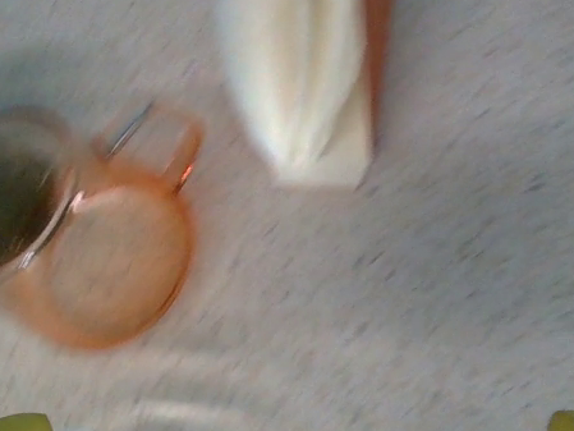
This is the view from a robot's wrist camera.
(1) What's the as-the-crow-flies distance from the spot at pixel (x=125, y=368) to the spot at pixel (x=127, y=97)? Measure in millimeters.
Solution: approx 166 millimeters
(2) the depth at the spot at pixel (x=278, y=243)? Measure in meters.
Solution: It's about 0.251 meters away.
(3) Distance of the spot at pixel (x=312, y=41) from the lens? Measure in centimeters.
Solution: Somewhere near 20.0 centimeters.
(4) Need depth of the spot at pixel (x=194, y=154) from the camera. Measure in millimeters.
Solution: Its depth is about 282 millimeters.
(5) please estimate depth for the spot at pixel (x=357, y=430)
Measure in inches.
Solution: 8.1 inches.
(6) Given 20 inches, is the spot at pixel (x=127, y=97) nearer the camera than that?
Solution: Yep
